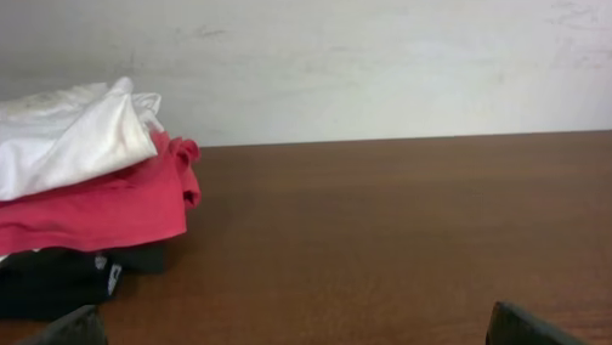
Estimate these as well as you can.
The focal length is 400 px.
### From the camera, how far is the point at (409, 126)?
The camera is 65.4 cm from the point at (409, 126).

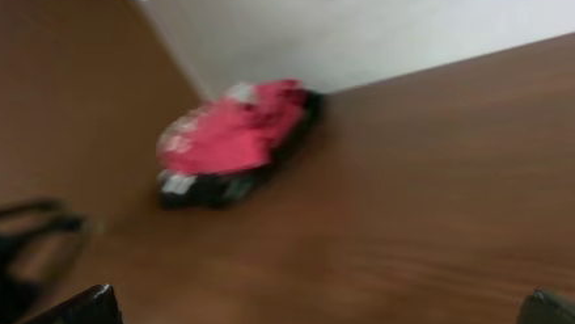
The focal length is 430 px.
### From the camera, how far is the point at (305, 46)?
The camera is 81.7 cm from the point at (305, 46).

